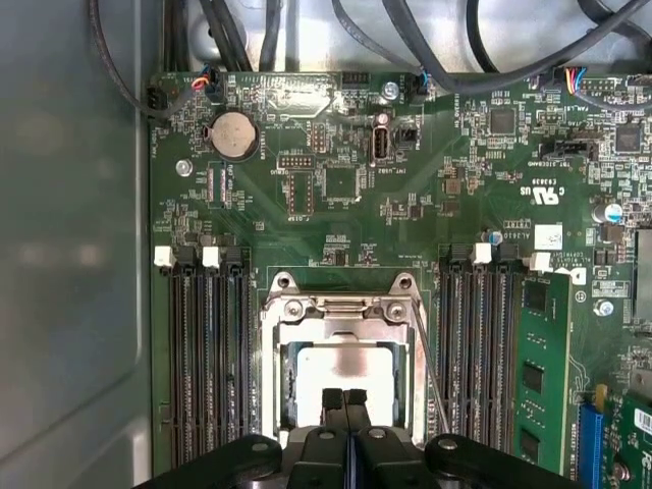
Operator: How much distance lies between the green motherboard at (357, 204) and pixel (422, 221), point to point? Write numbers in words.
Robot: three centimetres
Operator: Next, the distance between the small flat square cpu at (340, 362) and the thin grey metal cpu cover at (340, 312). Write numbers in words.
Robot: two centimetres
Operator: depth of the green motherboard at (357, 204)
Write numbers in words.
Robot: nineteen centimetres
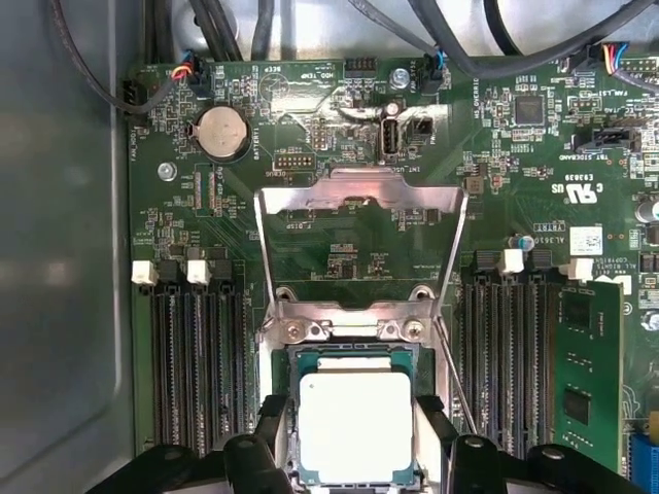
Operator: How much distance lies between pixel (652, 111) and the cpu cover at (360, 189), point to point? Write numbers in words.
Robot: twelve centimetres
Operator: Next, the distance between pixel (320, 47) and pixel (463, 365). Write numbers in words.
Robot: fifteen centimetres
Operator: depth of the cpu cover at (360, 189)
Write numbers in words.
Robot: sixteen centimetres
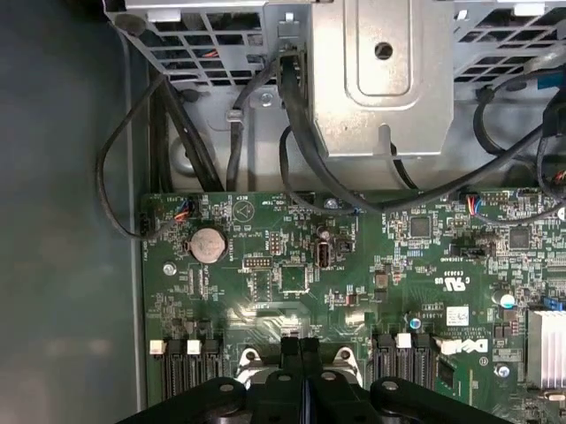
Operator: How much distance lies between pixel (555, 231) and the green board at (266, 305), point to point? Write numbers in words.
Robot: seventeen centimetres
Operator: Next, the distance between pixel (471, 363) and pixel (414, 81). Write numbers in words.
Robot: seventeen centimetres
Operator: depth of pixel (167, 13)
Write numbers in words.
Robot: twelve centimetres
